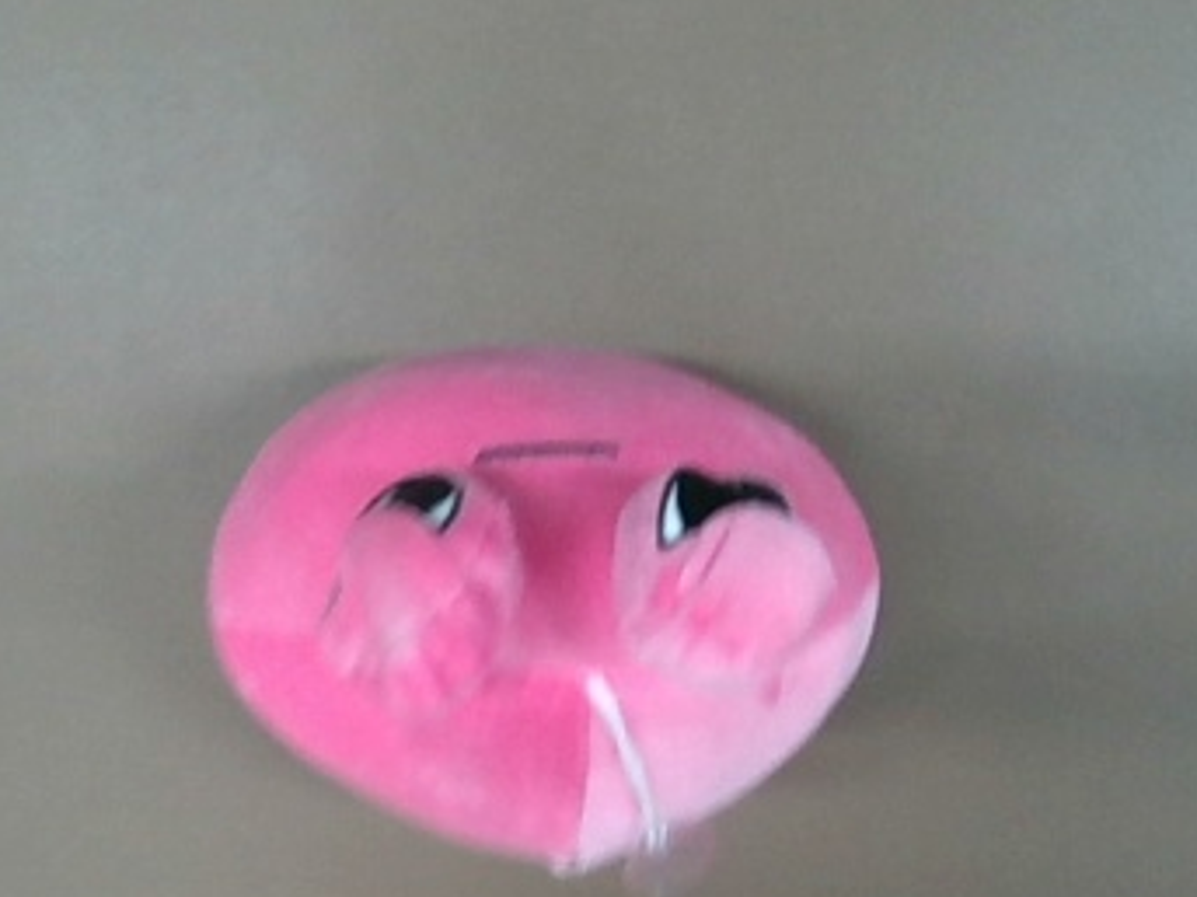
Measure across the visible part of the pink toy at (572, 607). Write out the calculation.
Actual size ≈ 16.9 cm
Edge pixels: (263, 453), (816, 729)
Size in pixels = sqrt((816 - 263)^2 + (729 - 453)^2) = 618 px
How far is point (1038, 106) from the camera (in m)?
0.433
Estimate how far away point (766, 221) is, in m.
0.441
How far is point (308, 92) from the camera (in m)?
0.435
